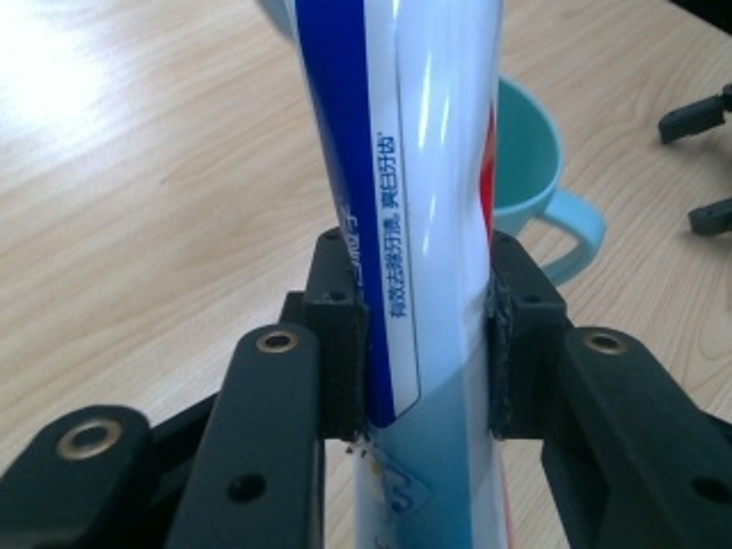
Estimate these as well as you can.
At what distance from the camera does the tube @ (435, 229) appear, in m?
The distance from the camera to the tube @ (435, 229) is 0.079 m.
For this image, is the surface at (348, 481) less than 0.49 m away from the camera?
yes
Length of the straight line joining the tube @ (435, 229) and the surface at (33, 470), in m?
The surface at (33, 470) lies at a distance from the tube @ (435, 229) of about 0.061 m.
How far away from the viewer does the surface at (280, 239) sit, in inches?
Looking through the camera, the surface at (280, 239) is about 11.1 in away.
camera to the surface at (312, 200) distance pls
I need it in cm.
From the viewpoint of this photo, the surface at (312, 200) is 29.7 cm away.
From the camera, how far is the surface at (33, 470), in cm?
From the lens, the surface at (33, 470) is about 5.5 cm away.
